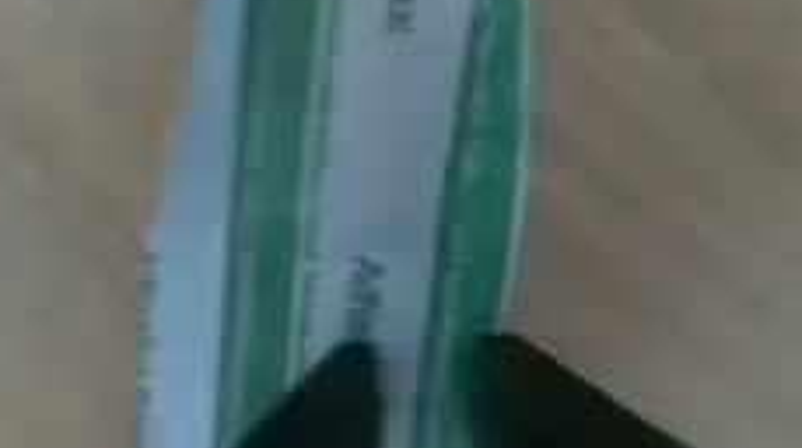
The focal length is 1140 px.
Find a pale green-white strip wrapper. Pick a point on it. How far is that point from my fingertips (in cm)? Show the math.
Where the fingertips would meet: pixel (419, 382), depth: about 10.9 cm
Pale green-white strip wrapper: pixel (348, 176), depth: about 9.1 cm
Ahead = object depth - fingertip depth = 9.1 - 10.9 = -1.8 cm
Right of the fingertips: about -0.7 cm
Down from the fingertips: about -2.0 cm
Distance = sqrt(ahead^2 + right^2 + down^2) = sqrt((-1.8)^2 + (-0.7)^2 + (-2.0)^2) = 2.8 cm
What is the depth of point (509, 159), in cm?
9.1
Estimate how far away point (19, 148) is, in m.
0.099
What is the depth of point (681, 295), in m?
0.096
